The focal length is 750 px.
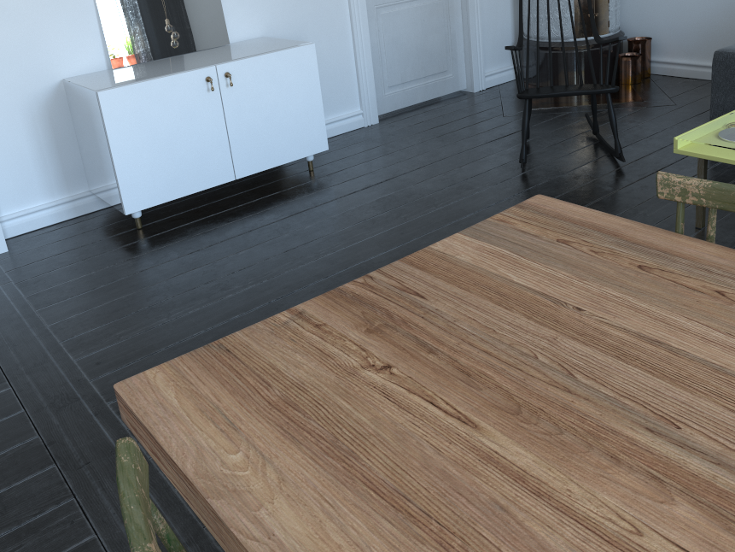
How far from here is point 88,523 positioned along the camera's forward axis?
2007 millimetres

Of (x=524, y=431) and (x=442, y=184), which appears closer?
(x=524, y=431)

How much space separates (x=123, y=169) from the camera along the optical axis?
11.6ft

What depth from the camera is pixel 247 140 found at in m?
3.90

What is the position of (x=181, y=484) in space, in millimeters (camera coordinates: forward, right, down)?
(1056, -249, 276)

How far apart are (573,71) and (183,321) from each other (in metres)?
3.65

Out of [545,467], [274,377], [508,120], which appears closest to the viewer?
[545,467]

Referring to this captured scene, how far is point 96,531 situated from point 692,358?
1519 mm

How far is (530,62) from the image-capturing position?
5476 millimetres

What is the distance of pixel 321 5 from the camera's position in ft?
14.9

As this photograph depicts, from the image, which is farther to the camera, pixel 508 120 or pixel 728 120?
pixel 728 120

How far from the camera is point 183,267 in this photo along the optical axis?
3.31 metres

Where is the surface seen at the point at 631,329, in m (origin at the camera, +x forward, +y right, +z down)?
(1.21, 0.42, 0.08)

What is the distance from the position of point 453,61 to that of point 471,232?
162 inches

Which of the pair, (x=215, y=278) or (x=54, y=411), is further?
(x=215, y=278)

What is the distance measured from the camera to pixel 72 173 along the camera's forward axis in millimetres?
3959

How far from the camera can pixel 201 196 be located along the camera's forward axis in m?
4.12

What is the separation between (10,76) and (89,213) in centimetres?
82

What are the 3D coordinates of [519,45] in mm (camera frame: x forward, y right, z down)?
(4060, 849, -1276)

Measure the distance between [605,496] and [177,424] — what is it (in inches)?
23.0

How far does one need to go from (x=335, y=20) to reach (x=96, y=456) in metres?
3.26

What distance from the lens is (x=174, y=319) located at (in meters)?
2.91

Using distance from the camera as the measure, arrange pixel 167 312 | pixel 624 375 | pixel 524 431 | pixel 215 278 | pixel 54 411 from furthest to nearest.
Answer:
pixel 215 278
pixel 167 312
pixel 54 411
pixel 624 375
pixel 524 431
